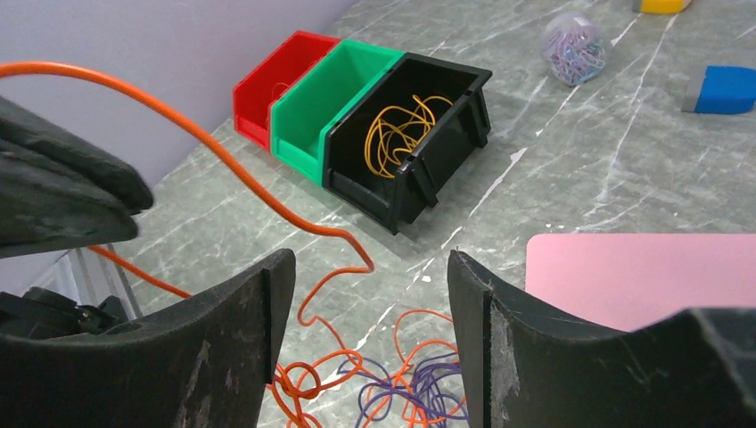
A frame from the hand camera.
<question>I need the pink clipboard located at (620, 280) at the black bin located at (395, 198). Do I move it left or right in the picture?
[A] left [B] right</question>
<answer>A</answer>
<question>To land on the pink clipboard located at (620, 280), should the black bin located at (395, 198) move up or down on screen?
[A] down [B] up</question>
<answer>A</answer>
